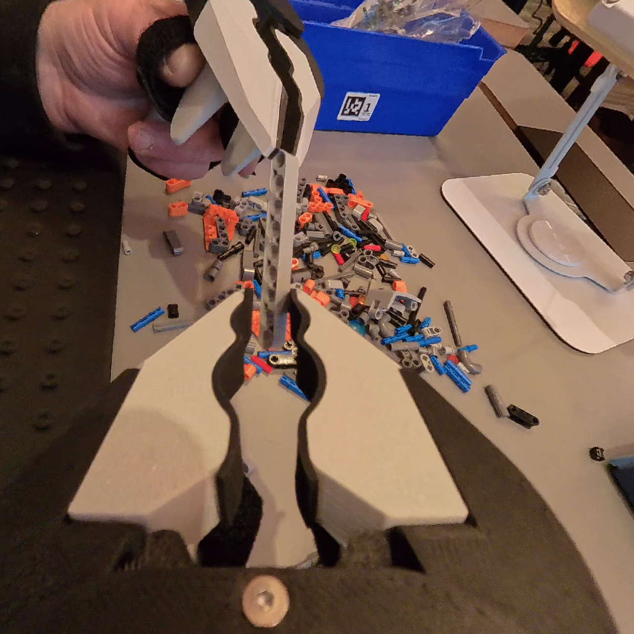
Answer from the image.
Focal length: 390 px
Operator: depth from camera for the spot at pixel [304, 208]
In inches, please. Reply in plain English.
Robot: The spot at pixel [304, 208] is at a depth of 14.0 in.
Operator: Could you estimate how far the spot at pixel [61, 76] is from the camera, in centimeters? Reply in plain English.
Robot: Measured from the camera, the spot at pixel [61, 76] is 22.5 cm away.
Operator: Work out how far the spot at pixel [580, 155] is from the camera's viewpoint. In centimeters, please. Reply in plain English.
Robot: The z-distance from the camera to the spot at pixel [580, 155] is 61.8 cm.
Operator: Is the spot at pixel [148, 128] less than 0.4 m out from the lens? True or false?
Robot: True
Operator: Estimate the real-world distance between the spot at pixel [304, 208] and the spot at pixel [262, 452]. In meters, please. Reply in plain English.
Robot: The actual distance between the spot at pixel [304, 208] and the spot at pixel [262, 452] is close to 0.219 m.
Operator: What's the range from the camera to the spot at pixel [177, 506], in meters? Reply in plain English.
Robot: From the lens, the spot at pixel [177, 506] is about 0.061 m away.
